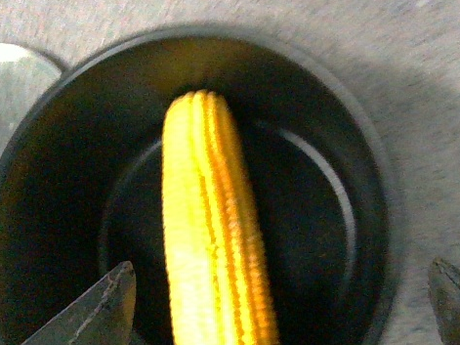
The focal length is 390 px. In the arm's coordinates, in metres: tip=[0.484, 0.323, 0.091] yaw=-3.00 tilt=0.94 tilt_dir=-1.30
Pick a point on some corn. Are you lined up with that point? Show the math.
Corn: pixel (225, 332)
Where the gripper would land if lowered vertically: (298, 312)
Offset right in the picture ≈ -0.032 m
Offset up in the picture ≈ -0.012 m
Picture right, in the arm's axes = (cos(yaw), sin(yaw)) = (cos(-3.00), sin(-3.00)) = (-0.990, -0.141)
Picture up, in the arm's axes = (-sin(yaw), cos(yaw)) = (0.141, -0.990)
Move = offset right · picture right + offset up · picture up = -0.032 · (-0.990, -0.141) + (-0.012) · (0.141, -0.990) = (0.030, 0.016) m
New position = tip + move = (0.484, 0.323) + (0.030, 0.016) = (0.514, 0.339) m
Distance to move = √(0.030² + 0.016²) = 0.034 m
Lined up (within 0.02 m)? 0.034 ≥ 0.02, so no
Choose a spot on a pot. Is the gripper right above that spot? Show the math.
Pot: pixel (342, 286)
Where the gripper would land if lowered vertically: (298, 312)
Offset right in the picture ≈ 0.023 m
Offset up in the picture ≈ 0.013 m
Picture right, in the arm's axes = (cos(yaw), sin(yaw)) = (cos(-3.00), sin(-3.00)) = (-0.990, -0.141)
Picture up, in the arm's axes = (-sin(yaw), cos(yaw)) = (0.141, -0.990)
Move = offset right · picture right + offset up · picture up = 0.023 · (-0.990, -0.141) + 0.013 · (0.141, -0.990) = (-0.021, -0.016) m
New position = tip + move = (0.484, 0.323) + (-0.021, -0.016) = (0.463, 0.307) m
Distance to move = √((-0.021)² + (-0.016)²) = 0.026 m
Lined up (within 0.02 m)? 0.026 ≥ 0.02, so no
